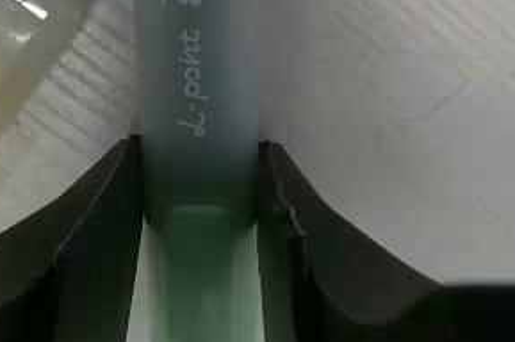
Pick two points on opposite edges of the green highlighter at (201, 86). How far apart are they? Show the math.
Actual size ≈ 2.2 cm
Opposite edges: (140, 85), (257, 87)
Size in the image = √((257 − 140)² + (87 − 85)²) = 117 px
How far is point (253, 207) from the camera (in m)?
0.142
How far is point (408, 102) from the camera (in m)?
0.145
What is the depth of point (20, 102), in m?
0.146
